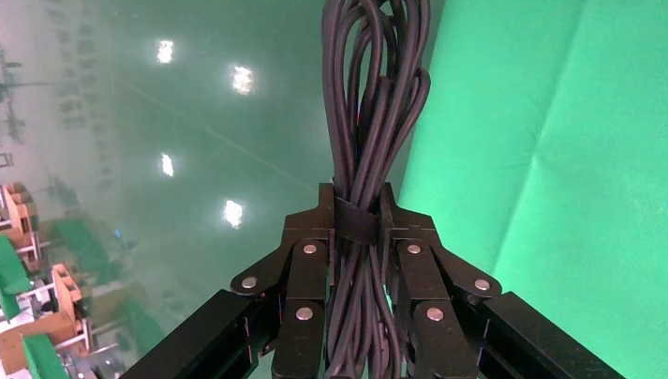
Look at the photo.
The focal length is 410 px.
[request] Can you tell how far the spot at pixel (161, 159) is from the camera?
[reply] approximately 76.6 centimeters
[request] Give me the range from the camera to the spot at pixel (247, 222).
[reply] approximately 63.0 centimeters
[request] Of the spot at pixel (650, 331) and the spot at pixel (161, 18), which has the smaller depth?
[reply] the spot at pixel (650, 331)
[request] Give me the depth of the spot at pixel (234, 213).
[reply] approximately 64.7 centimeters
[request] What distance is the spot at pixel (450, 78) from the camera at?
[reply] approximately 36.4 centimeters
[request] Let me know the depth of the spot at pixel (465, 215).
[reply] approximately 38.9 centimeters
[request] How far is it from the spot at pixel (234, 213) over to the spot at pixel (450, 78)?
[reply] approximately 40.9 centimeters
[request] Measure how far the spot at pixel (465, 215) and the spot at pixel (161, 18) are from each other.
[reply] approximately 55.0 centimeters
